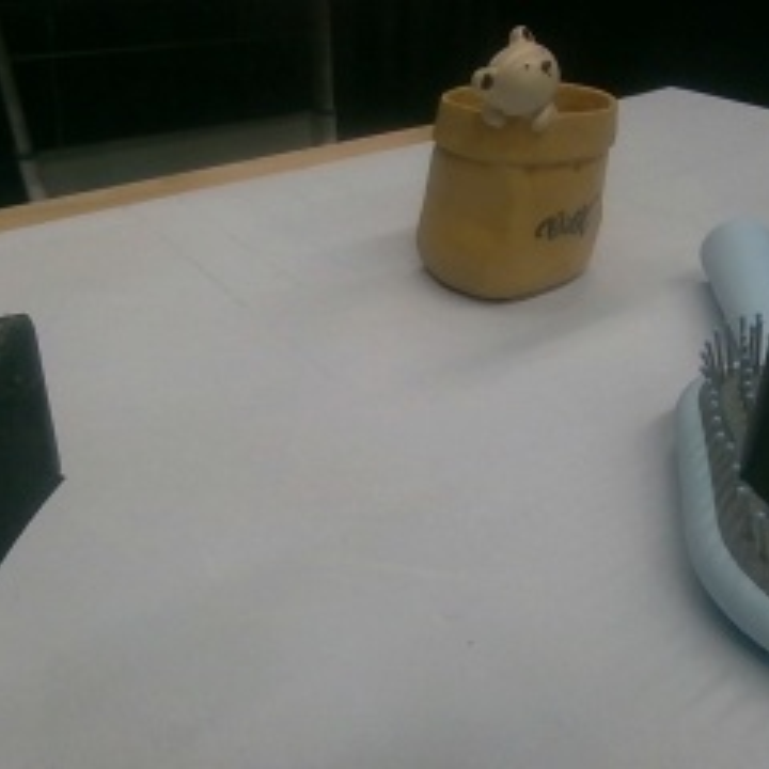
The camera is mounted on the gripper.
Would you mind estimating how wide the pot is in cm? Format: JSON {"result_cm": 7.4}
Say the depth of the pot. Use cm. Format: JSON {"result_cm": 27.9}
